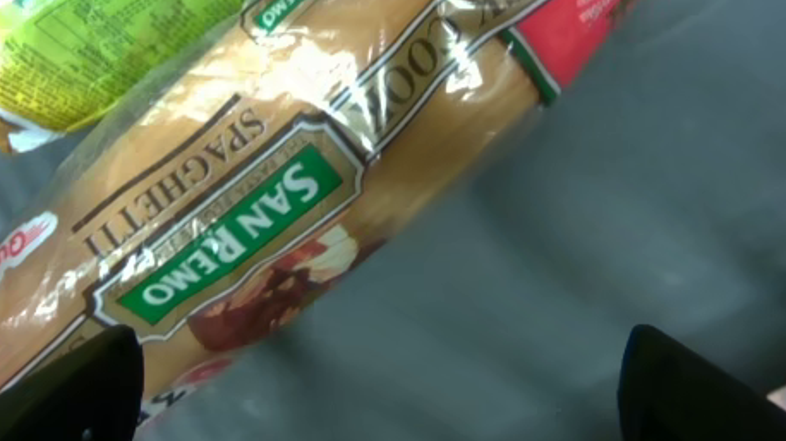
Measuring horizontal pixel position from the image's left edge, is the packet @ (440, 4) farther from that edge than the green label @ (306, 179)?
Yes.

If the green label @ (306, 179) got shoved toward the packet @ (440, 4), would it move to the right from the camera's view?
Yes.

